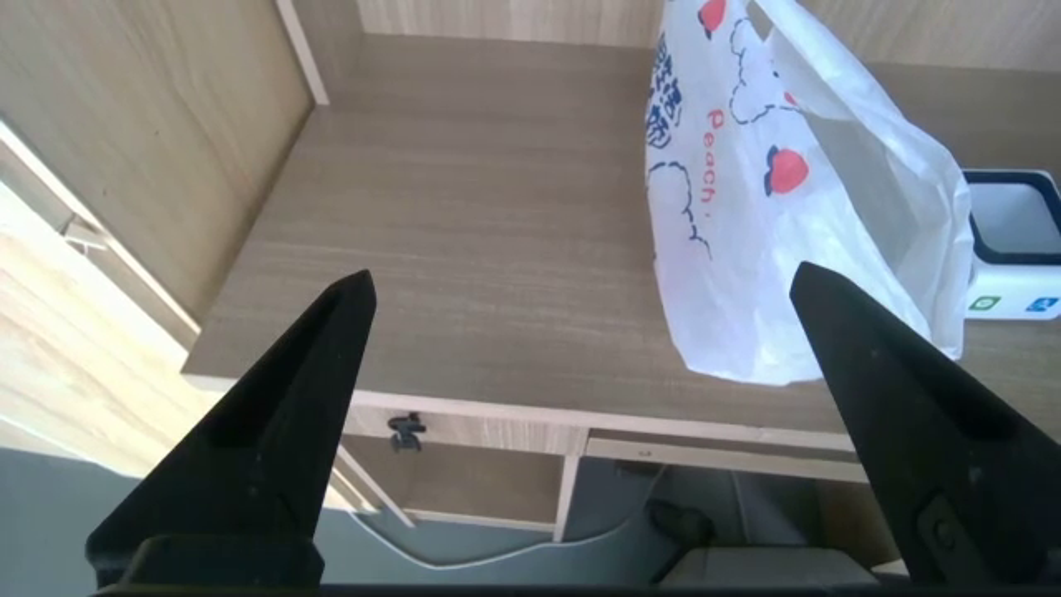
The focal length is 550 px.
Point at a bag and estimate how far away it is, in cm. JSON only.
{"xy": [780, 216], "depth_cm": 33.4}
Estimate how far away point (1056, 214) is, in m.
0.432
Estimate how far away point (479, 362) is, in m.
0.427
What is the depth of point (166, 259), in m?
0.431
